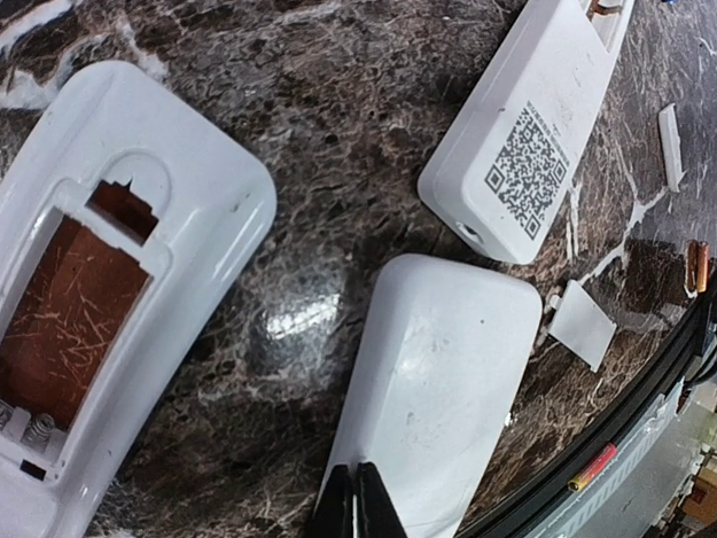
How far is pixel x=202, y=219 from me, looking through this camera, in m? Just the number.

0.062

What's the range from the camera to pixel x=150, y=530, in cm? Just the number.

8.6

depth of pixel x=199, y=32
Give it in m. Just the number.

0.071

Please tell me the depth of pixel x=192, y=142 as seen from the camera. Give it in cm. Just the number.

6.0

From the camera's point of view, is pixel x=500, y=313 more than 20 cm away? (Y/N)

N

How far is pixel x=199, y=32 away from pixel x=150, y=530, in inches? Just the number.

5.2

